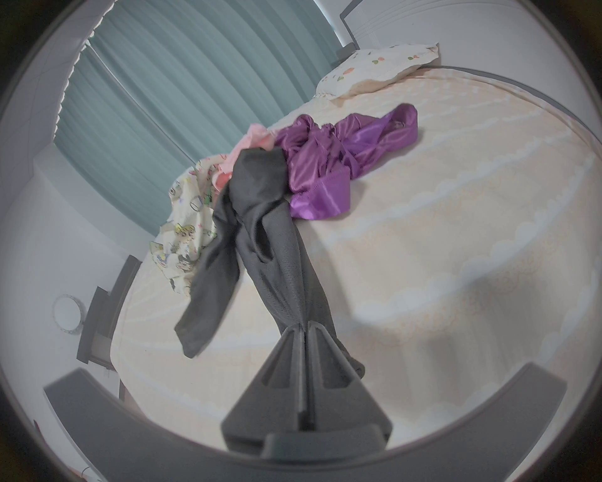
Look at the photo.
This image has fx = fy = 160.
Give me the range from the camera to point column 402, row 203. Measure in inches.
5 inches
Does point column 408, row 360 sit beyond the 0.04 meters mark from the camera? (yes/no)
Yes
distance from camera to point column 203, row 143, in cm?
128 centimeters
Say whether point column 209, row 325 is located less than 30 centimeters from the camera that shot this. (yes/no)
Yes
